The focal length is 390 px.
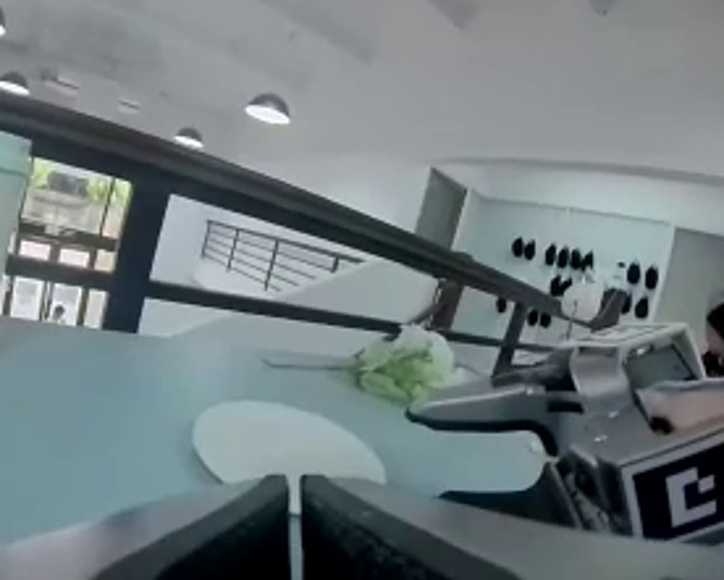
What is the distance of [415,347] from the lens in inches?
22.27

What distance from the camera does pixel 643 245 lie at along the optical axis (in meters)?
4.163

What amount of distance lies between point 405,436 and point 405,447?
0.088 ft

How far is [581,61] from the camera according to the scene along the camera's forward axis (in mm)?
3024

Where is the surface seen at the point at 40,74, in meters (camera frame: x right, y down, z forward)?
(-4.339, -3.068, 3.972)

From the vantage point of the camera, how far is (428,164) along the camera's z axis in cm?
440.7

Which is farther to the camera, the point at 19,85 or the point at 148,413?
the point at 19,85

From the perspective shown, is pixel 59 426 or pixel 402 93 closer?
pixel 59 426

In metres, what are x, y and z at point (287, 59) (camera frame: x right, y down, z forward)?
(-0.884, -3.007, 4.637)

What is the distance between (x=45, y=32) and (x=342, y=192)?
442.8 cm

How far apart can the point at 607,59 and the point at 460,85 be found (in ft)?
4.655

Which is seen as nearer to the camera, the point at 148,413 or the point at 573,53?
the point at 148,413

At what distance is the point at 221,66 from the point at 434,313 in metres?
4.272

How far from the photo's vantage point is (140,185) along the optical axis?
523mm

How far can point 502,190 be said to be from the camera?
16.395 feet

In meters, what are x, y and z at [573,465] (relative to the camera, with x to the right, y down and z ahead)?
(0.111, 0.089, 0.190)

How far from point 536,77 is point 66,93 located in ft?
19.667

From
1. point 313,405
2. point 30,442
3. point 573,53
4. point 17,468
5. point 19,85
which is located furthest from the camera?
point 19,85

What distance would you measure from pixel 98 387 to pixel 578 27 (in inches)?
167.90

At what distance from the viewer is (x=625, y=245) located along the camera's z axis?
169.02 inches

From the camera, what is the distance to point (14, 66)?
12.112 ft

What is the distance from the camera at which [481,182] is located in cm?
496.2

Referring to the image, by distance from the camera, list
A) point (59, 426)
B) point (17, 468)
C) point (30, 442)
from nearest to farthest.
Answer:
point (17, 468)
point (30, 442)
point (59, 426)
